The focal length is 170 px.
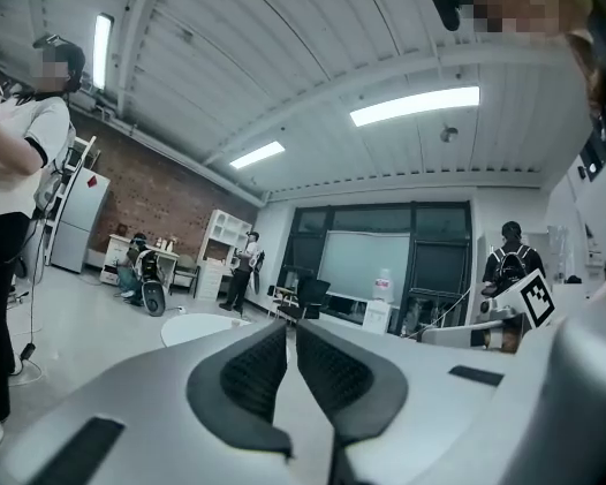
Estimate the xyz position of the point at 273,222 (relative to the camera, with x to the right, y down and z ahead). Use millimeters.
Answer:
(-720, -483, 4185)

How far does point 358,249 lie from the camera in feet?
10.378

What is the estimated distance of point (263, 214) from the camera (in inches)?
177.63

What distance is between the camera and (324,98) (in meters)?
1.427

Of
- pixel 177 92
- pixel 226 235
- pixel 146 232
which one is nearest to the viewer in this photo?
pixel 177 92

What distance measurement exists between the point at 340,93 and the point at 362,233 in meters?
2.358

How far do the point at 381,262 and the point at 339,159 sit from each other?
6.096ft

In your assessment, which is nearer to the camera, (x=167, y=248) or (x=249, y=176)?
(x=167, y=248)

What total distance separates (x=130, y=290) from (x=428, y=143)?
4326 millimetres

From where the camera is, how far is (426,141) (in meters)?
1.786

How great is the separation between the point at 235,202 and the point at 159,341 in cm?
354.1

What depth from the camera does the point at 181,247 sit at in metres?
3.120

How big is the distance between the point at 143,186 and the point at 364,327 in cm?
440.5

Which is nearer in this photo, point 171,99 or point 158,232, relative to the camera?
point 171,99

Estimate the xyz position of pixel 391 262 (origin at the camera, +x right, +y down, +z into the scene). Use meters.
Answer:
(1.480, 0.334, 2.768)

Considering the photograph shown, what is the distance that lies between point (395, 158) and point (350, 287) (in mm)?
2251

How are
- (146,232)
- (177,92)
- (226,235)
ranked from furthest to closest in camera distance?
(226,235) → (146,232) → (177,92)

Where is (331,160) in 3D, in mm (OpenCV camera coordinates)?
(485, -1361, 2714)

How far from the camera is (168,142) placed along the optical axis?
270.6 centimetres

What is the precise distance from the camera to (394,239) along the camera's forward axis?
111.74 inches

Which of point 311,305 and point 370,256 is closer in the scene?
point 311,305

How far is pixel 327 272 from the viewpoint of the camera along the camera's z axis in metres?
3.391

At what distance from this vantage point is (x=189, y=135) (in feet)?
8.179
